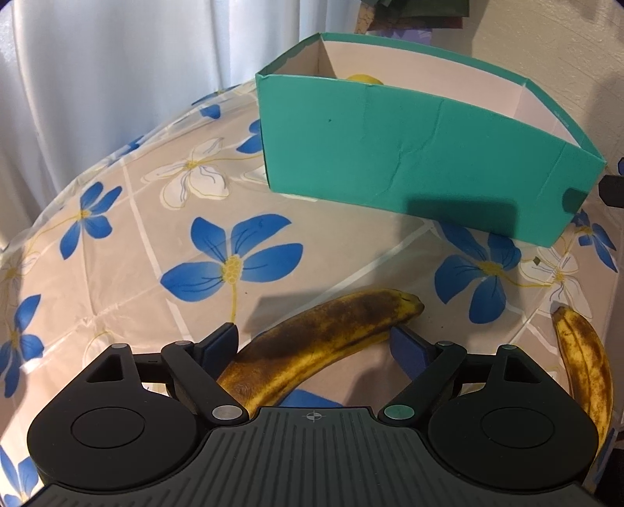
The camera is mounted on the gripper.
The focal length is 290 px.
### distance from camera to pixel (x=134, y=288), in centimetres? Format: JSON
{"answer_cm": 20.1}

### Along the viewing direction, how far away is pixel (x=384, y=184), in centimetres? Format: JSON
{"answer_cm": 22.3}

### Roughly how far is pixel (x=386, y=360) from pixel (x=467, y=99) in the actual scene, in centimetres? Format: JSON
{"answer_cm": 35.2}

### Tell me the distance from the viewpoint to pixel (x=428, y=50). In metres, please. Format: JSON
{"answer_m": 0.279}

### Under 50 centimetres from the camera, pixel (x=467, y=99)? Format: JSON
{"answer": true}

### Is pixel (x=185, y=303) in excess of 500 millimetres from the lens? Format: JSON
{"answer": false}

